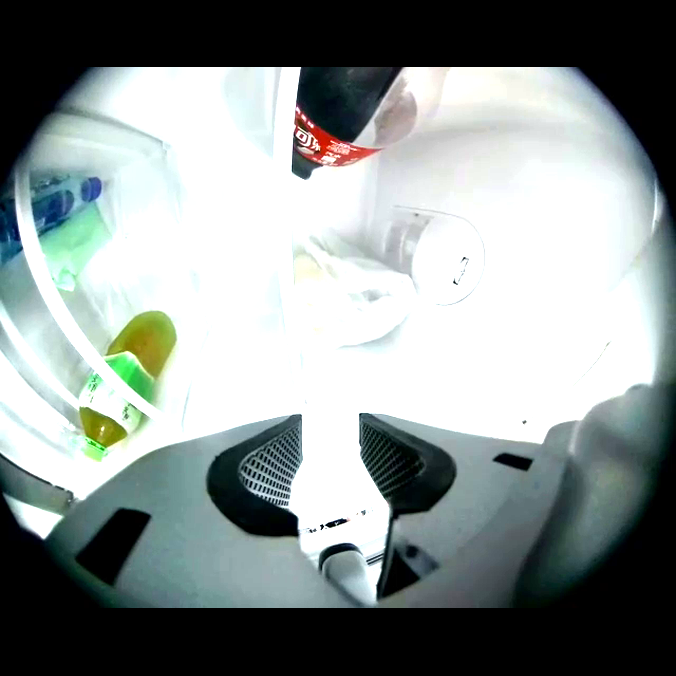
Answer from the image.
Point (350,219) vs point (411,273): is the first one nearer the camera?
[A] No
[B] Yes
A
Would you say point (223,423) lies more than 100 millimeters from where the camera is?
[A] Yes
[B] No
A
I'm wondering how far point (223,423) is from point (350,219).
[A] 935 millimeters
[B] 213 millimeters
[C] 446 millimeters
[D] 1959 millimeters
C
